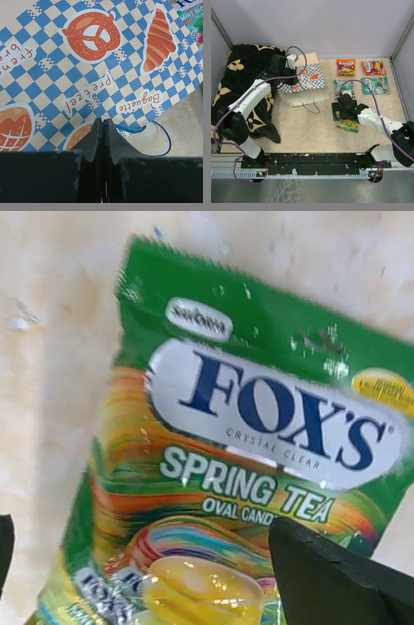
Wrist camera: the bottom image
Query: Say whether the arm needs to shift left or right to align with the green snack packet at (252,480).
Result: Right
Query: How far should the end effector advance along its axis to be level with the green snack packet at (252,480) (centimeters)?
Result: 1.4 centimeters
